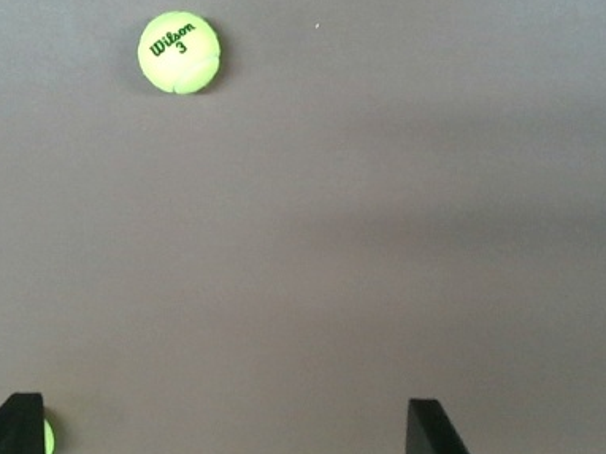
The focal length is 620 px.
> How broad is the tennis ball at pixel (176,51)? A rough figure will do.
roughly 67mm
